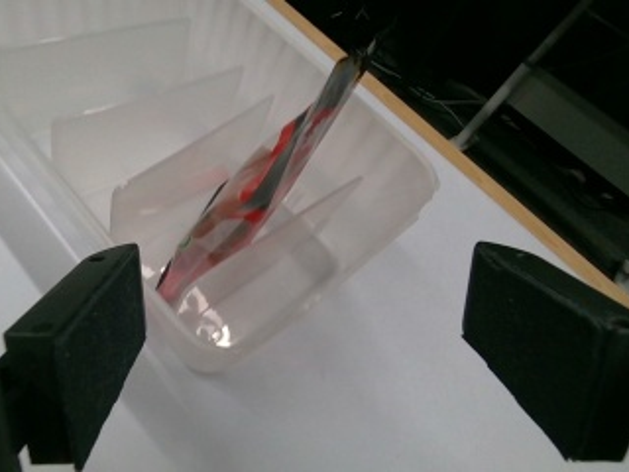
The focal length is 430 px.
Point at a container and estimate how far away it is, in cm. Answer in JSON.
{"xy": [81, 81], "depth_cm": 25.7}
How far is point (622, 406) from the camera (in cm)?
6.5
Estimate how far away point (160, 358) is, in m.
0.215
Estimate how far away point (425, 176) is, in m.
0.219
